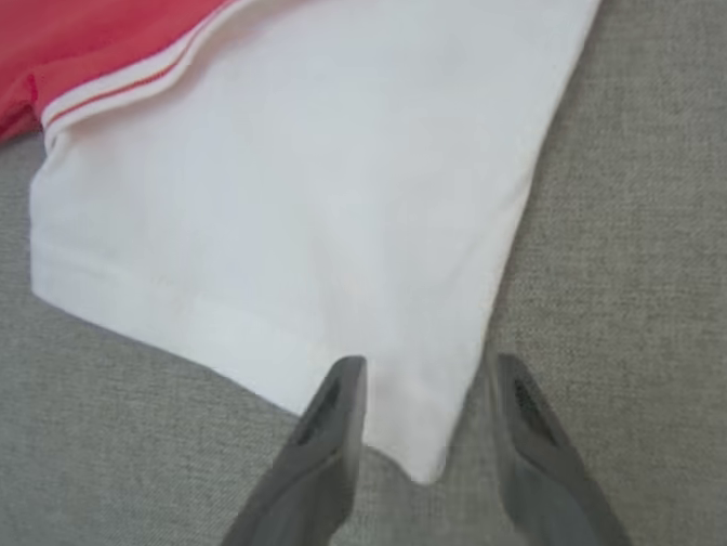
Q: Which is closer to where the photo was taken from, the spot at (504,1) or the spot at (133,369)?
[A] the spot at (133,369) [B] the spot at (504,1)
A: [B] the spot at (504,1)
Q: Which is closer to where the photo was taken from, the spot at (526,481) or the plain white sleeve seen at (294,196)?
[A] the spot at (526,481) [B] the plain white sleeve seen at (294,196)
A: [A] the spot at (526,481)
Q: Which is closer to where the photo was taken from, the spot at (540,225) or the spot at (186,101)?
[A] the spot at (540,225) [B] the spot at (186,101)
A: [A] the spot at (540,225)
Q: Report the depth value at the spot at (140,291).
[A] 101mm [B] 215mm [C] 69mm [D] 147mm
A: [D] 147mm
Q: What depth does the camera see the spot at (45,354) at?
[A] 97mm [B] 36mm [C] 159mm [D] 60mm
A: [C] 159mm
